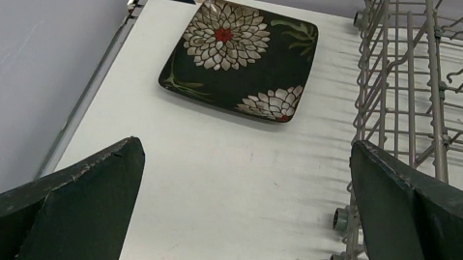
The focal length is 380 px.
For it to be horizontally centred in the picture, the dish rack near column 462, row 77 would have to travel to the left.
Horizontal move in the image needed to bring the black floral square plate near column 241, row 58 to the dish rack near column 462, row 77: right.
